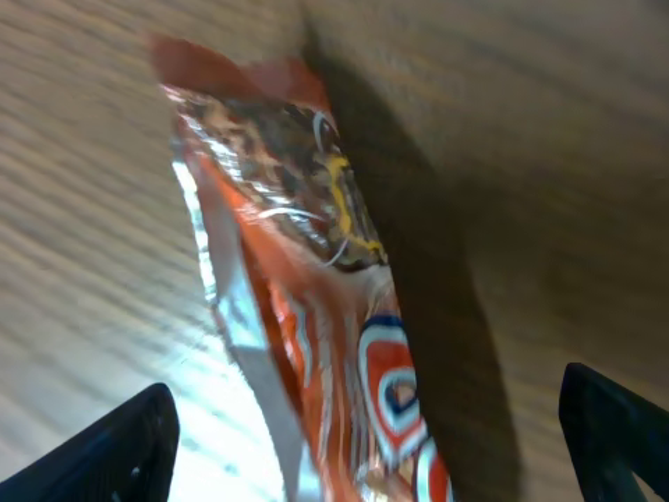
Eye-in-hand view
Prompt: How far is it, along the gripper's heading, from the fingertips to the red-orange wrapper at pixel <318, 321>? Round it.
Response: 0.02 m

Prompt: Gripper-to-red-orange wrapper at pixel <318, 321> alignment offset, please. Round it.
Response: left: 0.01 m, up: 0.01 m

